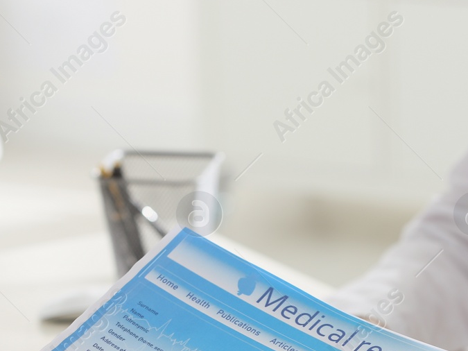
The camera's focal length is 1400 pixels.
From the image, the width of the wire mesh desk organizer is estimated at 0.09 m.
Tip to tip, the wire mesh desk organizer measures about 0.13 m.
